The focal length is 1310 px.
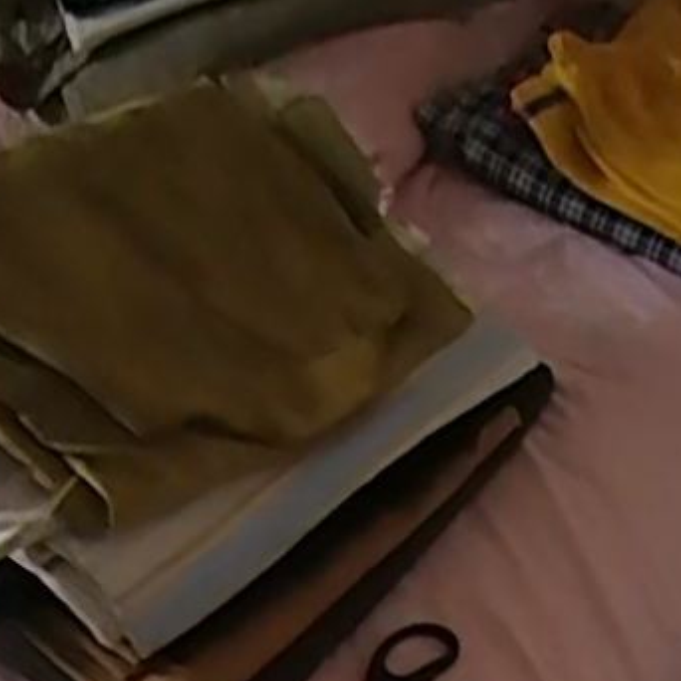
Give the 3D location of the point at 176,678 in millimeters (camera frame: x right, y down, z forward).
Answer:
(-65, 134, 513)

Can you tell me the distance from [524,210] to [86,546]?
1.387 ft

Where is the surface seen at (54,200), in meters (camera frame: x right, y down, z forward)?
(-0.120, -0.058, 0.560)

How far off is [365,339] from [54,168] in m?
0.152

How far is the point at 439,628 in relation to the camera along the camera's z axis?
22.67 inches

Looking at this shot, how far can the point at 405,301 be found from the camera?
0.608 metres

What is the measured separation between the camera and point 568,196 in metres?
0.819

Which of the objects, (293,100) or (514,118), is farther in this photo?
(514,118)

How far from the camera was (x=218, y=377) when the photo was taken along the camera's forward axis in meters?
0.524

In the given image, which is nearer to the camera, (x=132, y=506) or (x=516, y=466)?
(x=132, y=506)

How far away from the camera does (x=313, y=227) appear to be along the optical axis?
0.601 m

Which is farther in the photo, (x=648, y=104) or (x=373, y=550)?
(x=648, y=104)

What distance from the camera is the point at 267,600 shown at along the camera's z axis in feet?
1.798

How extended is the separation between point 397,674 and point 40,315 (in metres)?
0.213

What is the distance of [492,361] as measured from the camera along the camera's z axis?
660mm

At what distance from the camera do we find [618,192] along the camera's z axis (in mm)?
811

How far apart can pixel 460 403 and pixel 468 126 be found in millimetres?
256

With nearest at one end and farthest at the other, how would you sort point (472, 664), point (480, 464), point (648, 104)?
point (472, 664), point (480, 464), point (648, 104)

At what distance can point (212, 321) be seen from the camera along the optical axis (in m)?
0.548

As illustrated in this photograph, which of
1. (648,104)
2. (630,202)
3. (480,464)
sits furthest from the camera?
(648,104)

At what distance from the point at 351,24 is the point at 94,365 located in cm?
42.0

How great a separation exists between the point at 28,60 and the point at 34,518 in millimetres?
402

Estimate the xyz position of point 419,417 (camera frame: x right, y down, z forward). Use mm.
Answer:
(37, 36, 610)
